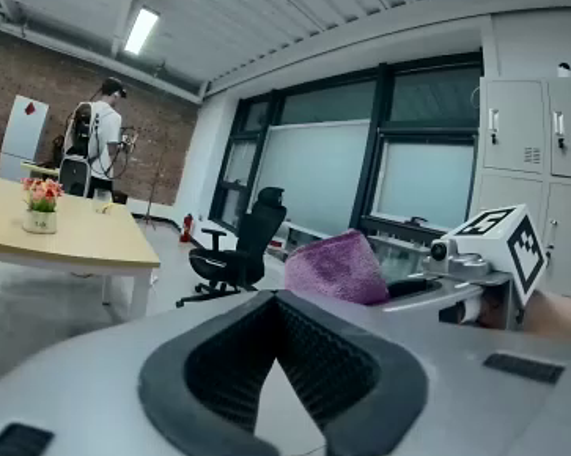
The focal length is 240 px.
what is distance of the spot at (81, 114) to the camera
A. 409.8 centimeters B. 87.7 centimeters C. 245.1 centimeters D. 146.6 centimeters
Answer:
D. 146.6 centimeters
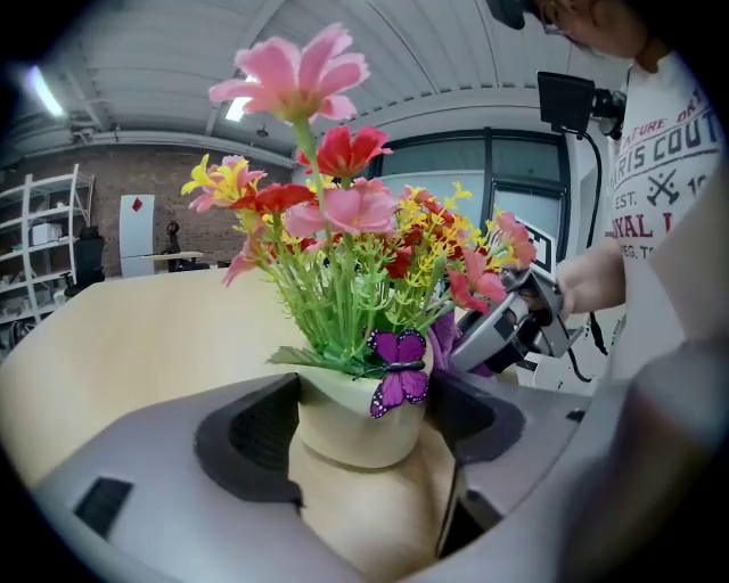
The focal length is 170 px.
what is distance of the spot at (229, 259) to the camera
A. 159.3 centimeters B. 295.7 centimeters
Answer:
B. 295.7 centimeters
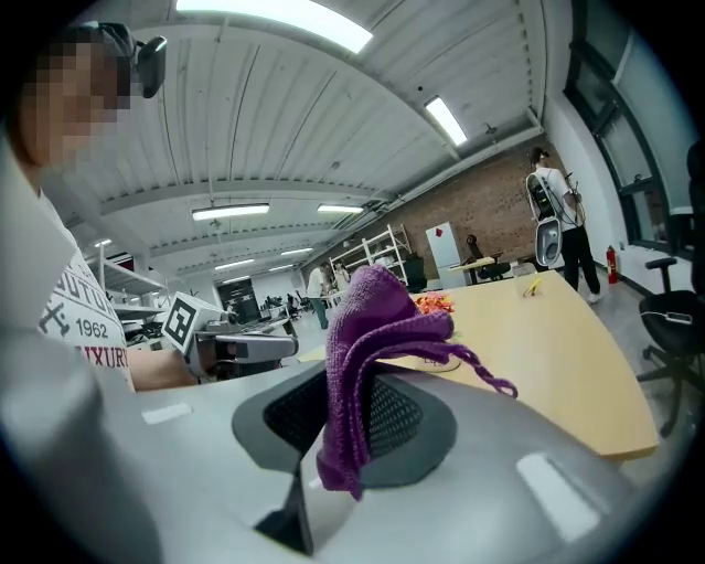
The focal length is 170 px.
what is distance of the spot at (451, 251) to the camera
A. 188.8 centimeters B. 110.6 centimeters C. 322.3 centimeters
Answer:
C. 322.3 centimeters
